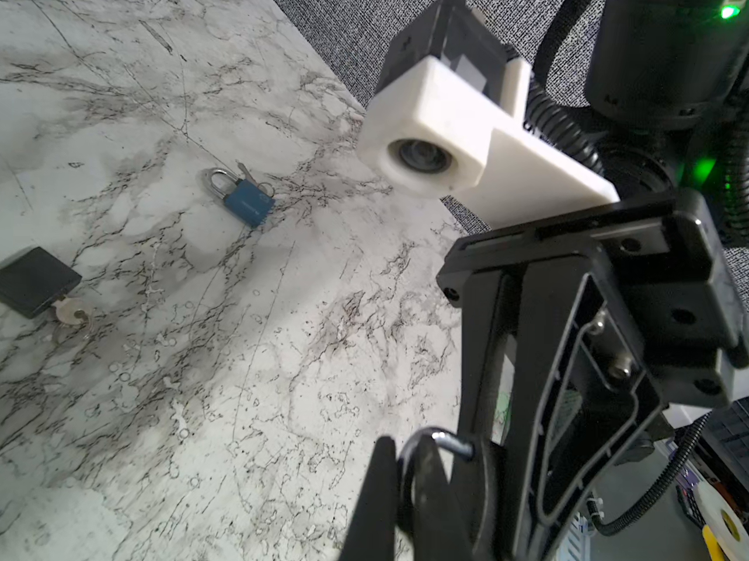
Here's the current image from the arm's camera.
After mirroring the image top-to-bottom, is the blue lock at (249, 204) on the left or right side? Left
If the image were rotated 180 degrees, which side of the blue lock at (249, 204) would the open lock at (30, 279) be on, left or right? Right
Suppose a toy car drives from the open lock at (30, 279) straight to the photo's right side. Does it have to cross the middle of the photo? Yes
